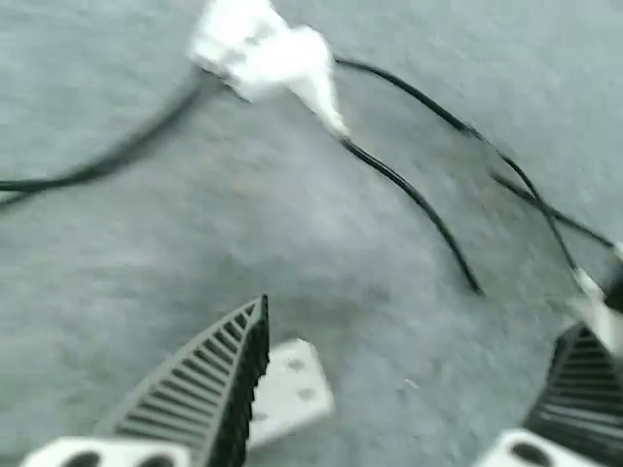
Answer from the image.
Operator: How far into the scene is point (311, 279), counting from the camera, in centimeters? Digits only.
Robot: 21.3
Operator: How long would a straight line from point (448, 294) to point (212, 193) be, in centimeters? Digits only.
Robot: 13.8
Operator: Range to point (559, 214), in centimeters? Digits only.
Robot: 31.3
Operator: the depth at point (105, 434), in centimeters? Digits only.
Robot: 7.7
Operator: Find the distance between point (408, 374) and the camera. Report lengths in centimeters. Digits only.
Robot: 21.3
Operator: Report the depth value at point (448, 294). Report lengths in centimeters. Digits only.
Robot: 24.3
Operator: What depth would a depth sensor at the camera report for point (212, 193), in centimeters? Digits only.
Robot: 21.2
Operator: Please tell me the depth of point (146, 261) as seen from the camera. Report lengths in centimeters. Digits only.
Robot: 18.6
